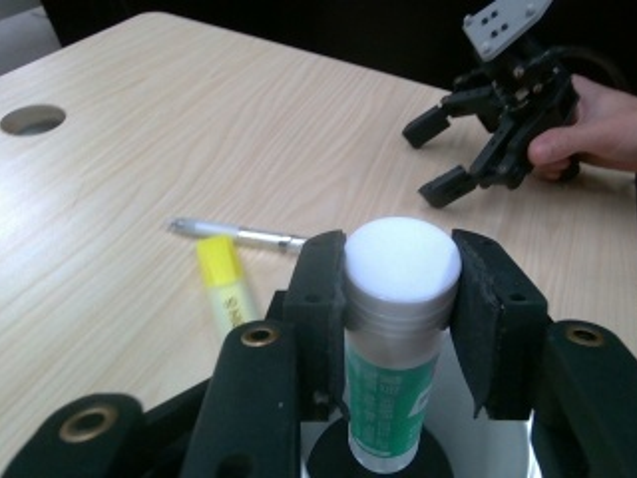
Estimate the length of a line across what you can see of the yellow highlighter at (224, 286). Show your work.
Real span ~ 2.4 cm
Opposite edges: (208, 291), (246, 281)
Span in pixels = sqrt((246 - 208)**2 + (291 - 281)**2) = 39 px
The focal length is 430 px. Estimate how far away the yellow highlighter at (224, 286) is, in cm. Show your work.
Depth = focal length * real span / span in pixels = 430 * 2.4 / 39 = 26.5 cm
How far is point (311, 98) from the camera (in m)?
0.447
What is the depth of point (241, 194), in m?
0.341
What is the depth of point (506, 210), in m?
0.359
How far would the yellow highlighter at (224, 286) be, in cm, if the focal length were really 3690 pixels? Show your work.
Depth = focal length * real span / span in pixels = 3690 * 2.4 / 39 = 227.1 cm
